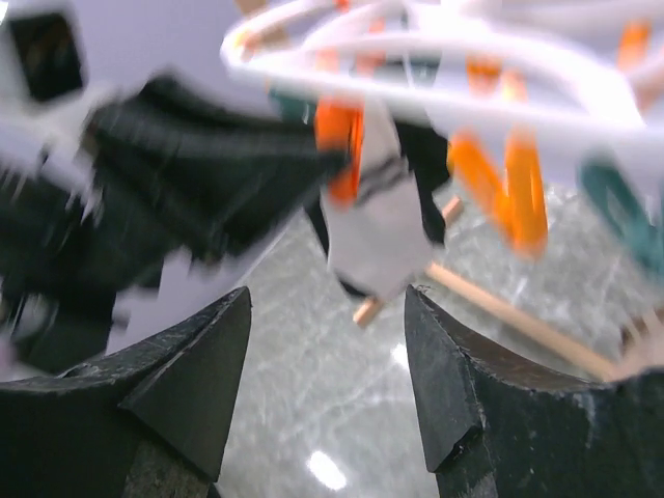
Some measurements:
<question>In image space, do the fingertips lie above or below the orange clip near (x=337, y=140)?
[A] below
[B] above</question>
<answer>[A]</answer>
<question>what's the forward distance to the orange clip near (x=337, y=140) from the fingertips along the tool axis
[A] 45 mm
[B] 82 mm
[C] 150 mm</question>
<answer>[B]</answer>
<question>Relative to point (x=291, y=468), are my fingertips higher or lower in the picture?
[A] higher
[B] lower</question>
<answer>[A]</answer>
